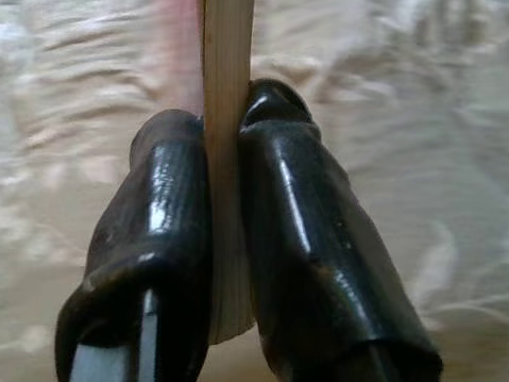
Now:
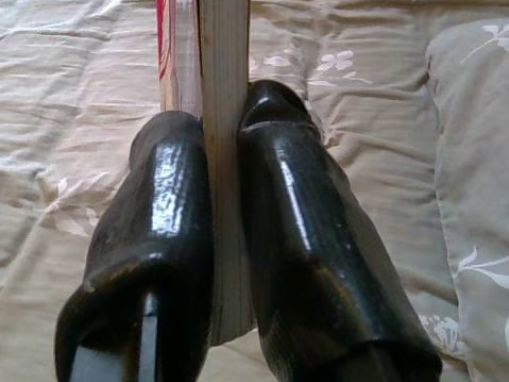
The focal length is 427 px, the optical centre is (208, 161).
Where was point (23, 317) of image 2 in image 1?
[358, 181]
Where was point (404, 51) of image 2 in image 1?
out of view
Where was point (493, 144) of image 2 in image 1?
out of view
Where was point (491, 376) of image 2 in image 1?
out of view
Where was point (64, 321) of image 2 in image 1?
on the gripper
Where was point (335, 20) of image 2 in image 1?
out of view
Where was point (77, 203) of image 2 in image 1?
[335, 75]
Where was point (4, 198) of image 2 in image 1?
hidden
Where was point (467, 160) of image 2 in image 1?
out of view
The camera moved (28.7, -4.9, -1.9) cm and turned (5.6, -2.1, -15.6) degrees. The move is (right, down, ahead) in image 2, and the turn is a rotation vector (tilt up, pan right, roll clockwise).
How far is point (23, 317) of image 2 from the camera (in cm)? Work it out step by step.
Match in image 1: (358, 181)
Lens distortion: small
With the camera's turn undone = (358, 181) rotated by (-5.6, 2.1, 15.6) degrees = (361, 266)
Disparity in x = 361 - 23 = 338 px
Pixels from centre = 361 - 208 = 153 px
Depth = (focal length * move right - pixels from centre * move ahead) / disparity = (427 * 28.7 - 153 * (-1.9)) / 338 = (12254.9 - (-290.7)) / 338 = 12545.6 / 338 = 37.1 cm
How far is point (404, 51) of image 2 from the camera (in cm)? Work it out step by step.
Match in image 1: out of view, so can't triangulate
Depth: about 54.9 cm
